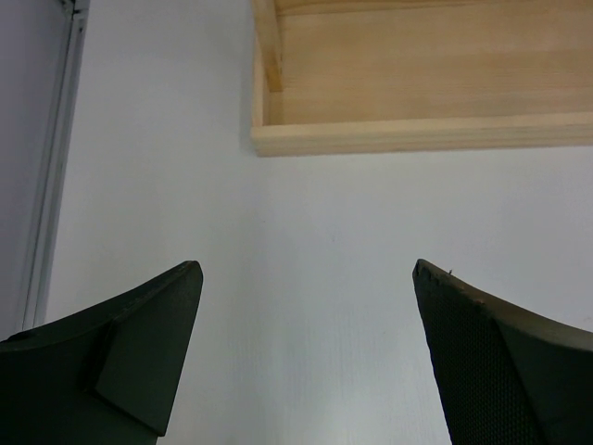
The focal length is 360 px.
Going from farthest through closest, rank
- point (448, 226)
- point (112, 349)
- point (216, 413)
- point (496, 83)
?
1. point (496, 83)
2. point (448, 226)
3. point (216, 413)
4. point (112, 349)

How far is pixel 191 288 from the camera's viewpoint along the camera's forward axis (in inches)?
5.47

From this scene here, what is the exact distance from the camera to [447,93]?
46.5 cm

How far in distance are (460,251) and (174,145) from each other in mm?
381

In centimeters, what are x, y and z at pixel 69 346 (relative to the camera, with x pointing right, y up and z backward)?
(-4.6, -2.4, -7.0)

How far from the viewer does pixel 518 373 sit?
2.89 inches

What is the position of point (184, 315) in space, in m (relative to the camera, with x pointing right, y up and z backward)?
(-0.043, -0.034, -0.132)

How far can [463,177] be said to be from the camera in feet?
1.431

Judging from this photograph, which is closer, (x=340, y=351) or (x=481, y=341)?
(x=481, y=341)

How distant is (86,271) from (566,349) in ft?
1.613

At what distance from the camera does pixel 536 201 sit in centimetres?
42.1

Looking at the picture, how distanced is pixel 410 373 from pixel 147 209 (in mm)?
365

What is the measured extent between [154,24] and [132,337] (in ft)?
1.902

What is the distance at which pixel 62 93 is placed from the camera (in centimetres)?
53.8

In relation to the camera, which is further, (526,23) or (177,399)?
(526,23)

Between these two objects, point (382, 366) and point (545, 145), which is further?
point (545, 145)

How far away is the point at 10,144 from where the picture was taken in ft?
1.576

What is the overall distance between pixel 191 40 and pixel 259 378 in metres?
0.471

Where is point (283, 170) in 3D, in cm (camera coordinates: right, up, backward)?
(-2.2, 6.7, -45.7)

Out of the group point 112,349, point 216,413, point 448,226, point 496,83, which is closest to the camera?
point 112,349

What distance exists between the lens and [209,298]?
420mm

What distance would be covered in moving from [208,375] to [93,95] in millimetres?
416

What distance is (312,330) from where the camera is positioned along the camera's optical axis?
1.318ft
